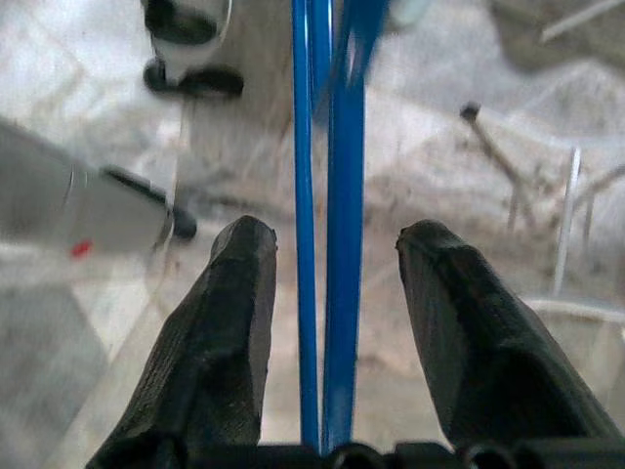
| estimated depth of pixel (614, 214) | 38 in |
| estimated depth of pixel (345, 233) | 4 in |
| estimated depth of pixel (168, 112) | 30 in |
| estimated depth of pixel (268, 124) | 32 in |
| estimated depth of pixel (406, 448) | 2 in |
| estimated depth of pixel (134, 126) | 30 in |
